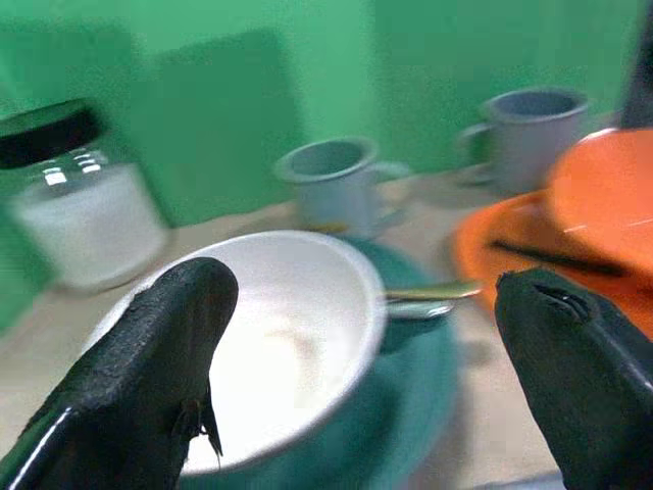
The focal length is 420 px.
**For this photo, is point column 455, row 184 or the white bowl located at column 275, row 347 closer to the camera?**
The white bowl located at column 275, row 347 sits closer.

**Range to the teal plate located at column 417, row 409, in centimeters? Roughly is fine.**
21 cm from the camera.

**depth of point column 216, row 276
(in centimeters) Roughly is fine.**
It's 9 cm away.

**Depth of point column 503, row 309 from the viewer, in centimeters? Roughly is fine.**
10 cm from the camera.

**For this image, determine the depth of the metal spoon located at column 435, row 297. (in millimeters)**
It's roughly 255 mm from the lens.

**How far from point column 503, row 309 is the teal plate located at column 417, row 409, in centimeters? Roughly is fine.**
roughly 14 cm

